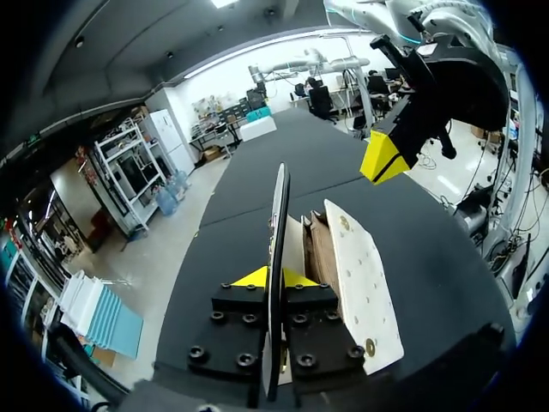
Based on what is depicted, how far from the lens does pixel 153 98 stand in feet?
12.080

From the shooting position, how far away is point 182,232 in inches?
90.37

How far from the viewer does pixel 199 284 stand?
38.1 cm

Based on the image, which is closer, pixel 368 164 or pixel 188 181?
pixel 368 164

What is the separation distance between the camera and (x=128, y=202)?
227.7 centimetres

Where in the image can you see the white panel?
(360,275)

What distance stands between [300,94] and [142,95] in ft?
14.810

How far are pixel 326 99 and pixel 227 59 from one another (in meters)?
3.102

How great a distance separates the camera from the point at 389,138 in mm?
120

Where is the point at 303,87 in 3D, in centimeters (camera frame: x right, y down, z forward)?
(78.3, -316.3, 417.1)

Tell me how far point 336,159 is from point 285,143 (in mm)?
453

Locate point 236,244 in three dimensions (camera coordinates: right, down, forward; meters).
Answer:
(-0.100, 0.104, 0.462)

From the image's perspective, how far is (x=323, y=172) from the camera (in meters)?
0.607

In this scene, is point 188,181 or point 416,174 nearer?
point 416,174

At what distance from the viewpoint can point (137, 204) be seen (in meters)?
2.828

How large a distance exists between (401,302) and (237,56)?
19.337 ft

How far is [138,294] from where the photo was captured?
147.1cm

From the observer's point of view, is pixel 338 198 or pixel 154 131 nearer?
pixel 338 198
